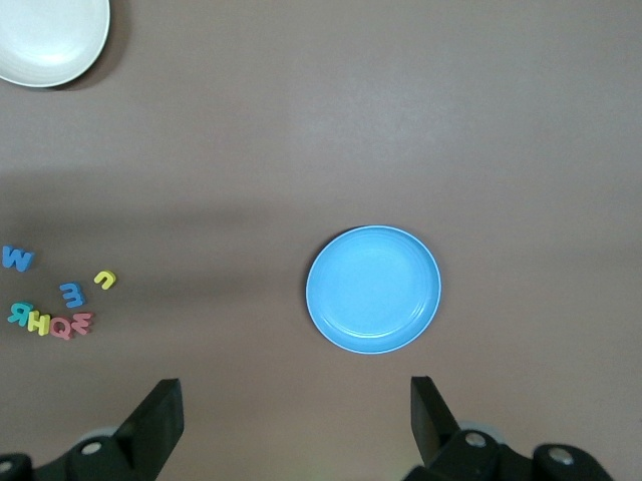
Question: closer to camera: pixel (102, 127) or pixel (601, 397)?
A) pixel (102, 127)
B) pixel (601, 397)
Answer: A) pixel (102, 127)

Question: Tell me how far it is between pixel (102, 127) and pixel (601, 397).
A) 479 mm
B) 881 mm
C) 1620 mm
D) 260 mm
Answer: B) 881 mm

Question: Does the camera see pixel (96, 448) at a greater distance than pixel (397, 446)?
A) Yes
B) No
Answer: B) No

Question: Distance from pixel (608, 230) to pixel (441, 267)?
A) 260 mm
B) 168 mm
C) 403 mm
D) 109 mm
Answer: A) 260 mm

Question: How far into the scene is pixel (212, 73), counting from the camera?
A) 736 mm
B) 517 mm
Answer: B) 517 mm

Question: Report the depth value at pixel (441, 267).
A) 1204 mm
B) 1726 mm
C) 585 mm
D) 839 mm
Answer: C) 585 mm

